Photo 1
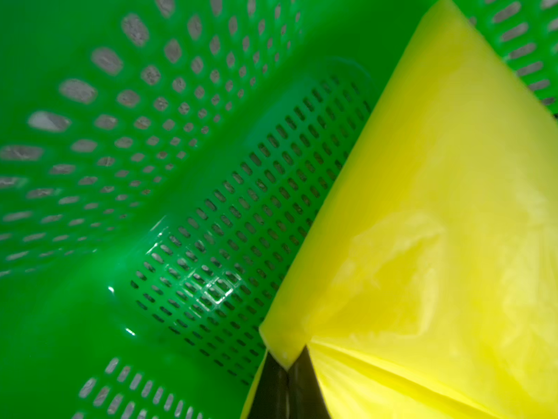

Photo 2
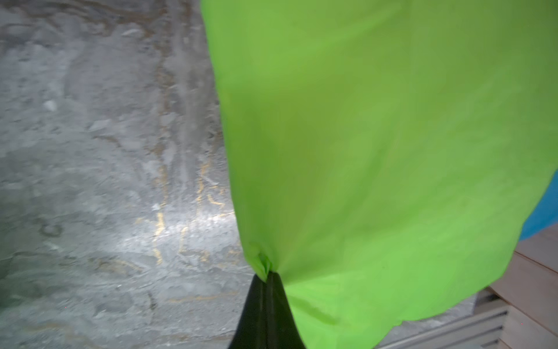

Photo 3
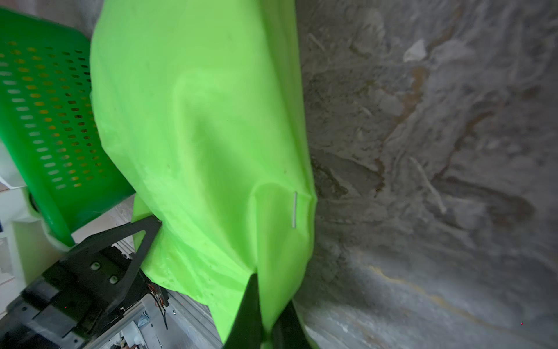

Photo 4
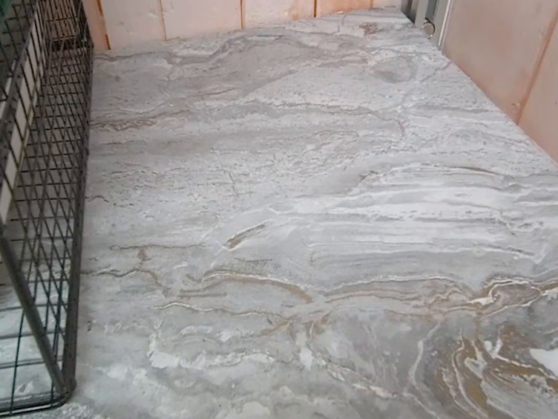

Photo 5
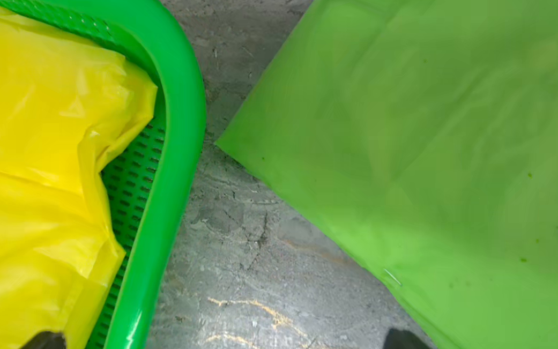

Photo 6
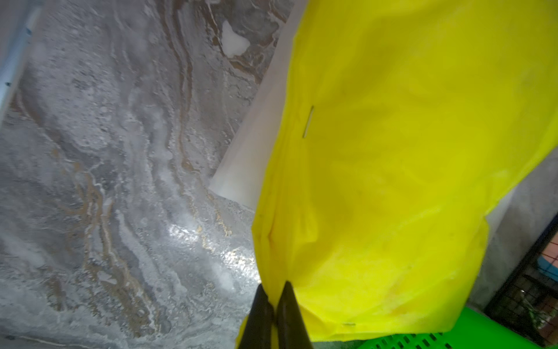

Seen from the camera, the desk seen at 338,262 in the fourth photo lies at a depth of 25 centimeters.
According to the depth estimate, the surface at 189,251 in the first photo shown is 18 centimeters from the camera.
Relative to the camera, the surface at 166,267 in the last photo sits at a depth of 17 centimeters.
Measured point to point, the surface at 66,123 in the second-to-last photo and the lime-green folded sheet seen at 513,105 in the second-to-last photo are 22 centimeters apart.
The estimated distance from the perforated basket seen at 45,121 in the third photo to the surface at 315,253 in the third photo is 28 centimeters.
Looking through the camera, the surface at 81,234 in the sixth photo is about 15 centimeters away.
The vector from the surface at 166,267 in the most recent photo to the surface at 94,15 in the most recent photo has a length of 18 centimeters.
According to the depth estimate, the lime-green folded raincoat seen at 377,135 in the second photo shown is 15 centimeters from the camera.
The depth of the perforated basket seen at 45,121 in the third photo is 20 centimeters.
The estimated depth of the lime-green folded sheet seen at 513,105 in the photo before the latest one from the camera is 19 centimeters.
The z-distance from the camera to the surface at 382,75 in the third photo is 7 centimeters.
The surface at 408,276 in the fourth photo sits 24 centimeters from the camera.
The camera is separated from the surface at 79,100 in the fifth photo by 17 centimeters.
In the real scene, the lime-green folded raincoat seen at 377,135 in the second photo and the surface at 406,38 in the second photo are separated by 6 centimeters, point to point.
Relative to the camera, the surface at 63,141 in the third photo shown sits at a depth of 21 centimeters.
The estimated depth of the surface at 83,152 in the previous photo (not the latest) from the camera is 17 centimeters.
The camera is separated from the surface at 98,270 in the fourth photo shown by 25 centimeters.
